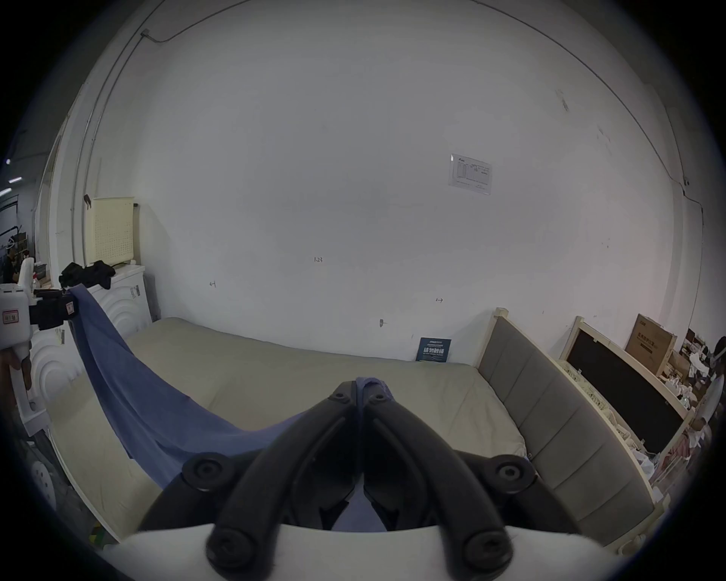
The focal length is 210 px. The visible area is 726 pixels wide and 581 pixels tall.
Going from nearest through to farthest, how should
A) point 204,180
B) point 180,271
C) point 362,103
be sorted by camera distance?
1. point 362,103
2. point 204,180
3. point 180,271

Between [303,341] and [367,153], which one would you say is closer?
[367,153]

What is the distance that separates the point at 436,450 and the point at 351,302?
982 millimetres

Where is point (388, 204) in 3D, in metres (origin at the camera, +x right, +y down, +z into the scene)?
(0.110, -0.380, 0.891)

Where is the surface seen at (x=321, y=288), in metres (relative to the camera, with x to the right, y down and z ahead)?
(-0.199, -0.010, 1.017)

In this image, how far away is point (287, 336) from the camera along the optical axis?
1.102 metres

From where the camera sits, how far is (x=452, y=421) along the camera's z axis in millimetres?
660

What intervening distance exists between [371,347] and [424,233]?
0.631m

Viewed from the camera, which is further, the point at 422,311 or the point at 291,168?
the point at 422,311

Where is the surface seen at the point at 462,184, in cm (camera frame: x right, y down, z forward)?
(45.7, -49.1, 84.2)

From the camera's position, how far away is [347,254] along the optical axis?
96.4 centimetres

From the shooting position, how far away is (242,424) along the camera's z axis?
548 millimetres

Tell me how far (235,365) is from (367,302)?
2.258ft

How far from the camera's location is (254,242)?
961mm

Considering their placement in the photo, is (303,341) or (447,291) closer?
(447,291)

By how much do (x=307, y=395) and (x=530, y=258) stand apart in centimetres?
126.6

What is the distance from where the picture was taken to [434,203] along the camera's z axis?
2.884 feet

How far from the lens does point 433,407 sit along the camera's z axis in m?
0.734

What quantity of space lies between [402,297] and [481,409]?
62.2 cm

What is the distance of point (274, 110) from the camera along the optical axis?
2.469 feet

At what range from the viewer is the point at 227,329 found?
3.654ft

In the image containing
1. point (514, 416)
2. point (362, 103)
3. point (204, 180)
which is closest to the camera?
point (514, 416)

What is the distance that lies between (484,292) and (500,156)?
0.701 m
